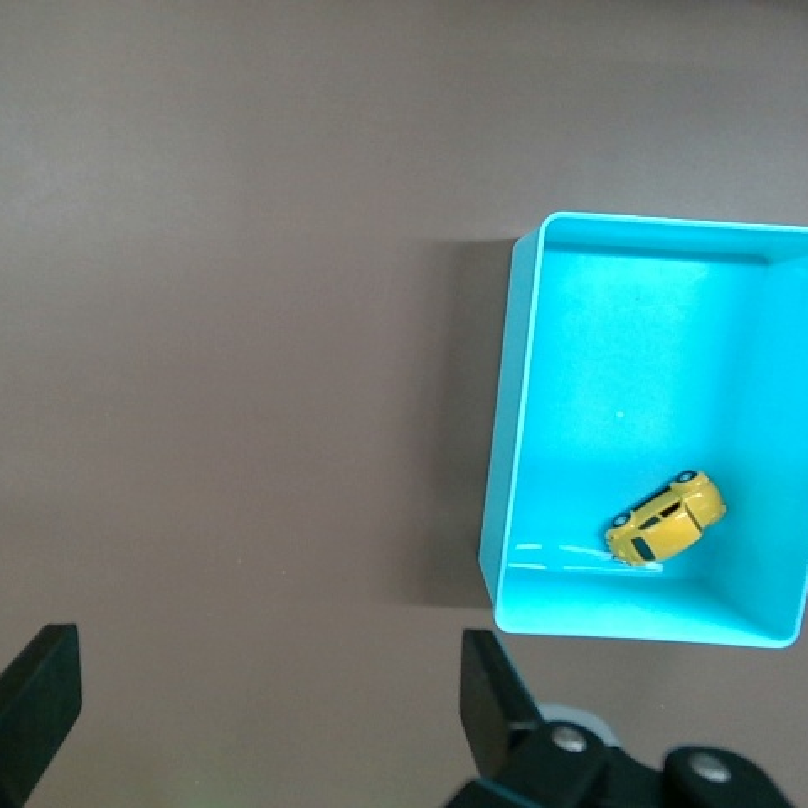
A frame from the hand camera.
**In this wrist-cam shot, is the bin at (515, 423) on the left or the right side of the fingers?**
right

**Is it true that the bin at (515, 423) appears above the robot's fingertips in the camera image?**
yes

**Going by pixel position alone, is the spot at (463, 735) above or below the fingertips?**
below

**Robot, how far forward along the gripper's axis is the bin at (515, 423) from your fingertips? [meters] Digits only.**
0.331

